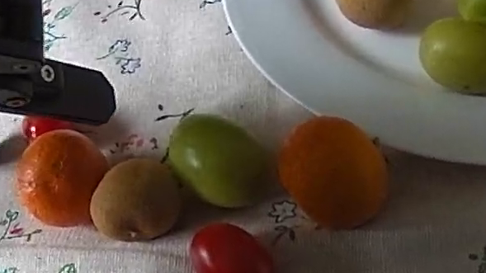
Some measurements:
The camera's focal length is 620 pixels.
Pushing the brown fruit at (136,200) in a straight line until it touches the small red tomato at (233,264): which way does the brown fruit at (136,200) travel in the camera's view, left or right?
Answer: Right.
If the gripper were lined up over the small red tomato at (233,264) but meant to reach the brown fruit at (136,200), which way should it shift in the image, right or left?
Answer: Left.
